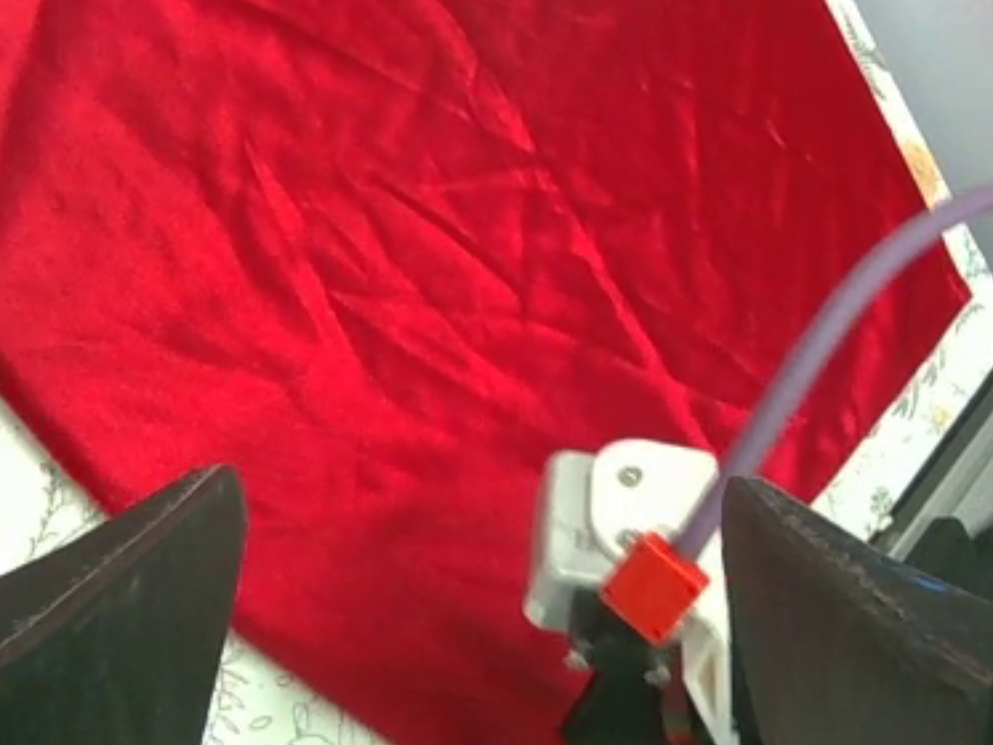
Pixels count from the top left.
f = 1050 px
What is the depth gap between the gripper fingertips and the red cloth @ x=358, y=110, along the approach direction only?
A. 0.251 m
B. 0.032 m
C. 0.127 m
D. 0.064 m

A

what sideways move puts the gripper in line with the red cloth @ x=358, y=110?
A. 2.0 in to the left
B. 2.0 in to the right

A

